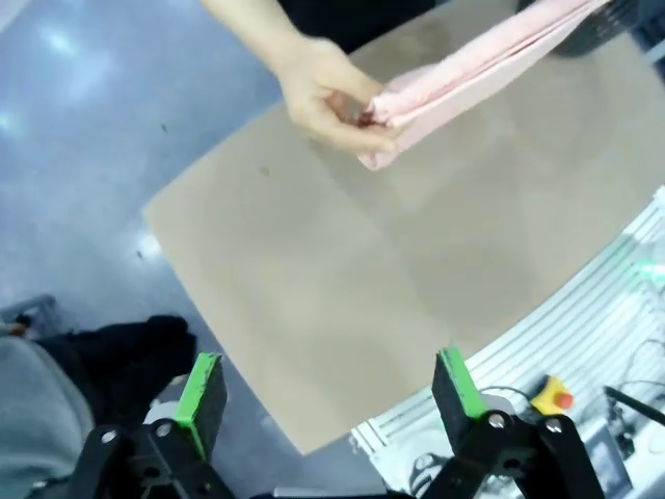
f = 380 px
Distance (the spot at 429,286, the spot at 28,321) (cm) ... 214
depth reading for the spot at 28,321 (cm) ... 162
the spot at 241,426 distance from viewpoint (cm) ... 166
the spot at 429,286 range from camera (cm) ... 66
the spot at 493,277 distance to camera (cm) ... 65
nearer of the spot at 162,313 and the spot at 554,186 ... spot at 554,186
